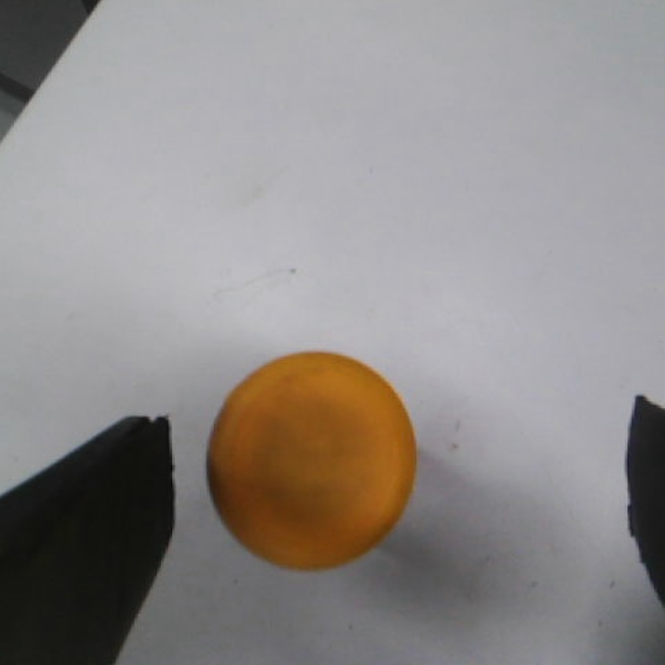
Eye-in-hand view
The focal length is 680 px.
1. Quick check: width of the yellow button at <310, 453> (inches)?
1.5 in
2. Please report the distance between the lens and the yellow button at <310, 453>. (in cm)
12.4 cm
